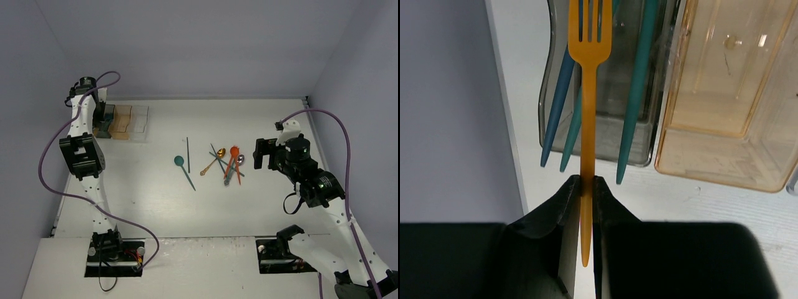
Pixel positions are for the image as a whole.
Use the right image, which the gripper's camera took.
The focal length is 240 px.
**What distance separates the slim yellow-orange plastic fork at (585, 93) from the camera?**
5.0 inches

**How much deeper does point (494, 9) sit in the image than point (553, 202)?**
4.2 inches

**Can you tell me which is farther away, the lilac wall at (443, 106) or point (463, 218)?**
Point (463, 218)

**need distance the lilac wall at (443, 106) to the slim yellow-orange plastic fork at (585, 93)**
6.0 inches

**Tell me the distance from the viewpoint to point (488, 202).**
11.1 inches

